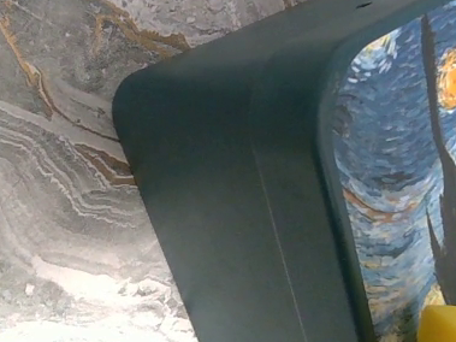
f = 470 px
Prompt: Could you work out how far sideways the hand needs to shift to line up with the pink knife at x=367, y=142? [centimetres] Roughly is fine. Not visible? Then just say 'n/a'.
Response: n/a

Prompt: Should the TCP slide left or right to align with the box at x=260, y=229? Not visible? Then just say 'n/a'.
Response: That's right.

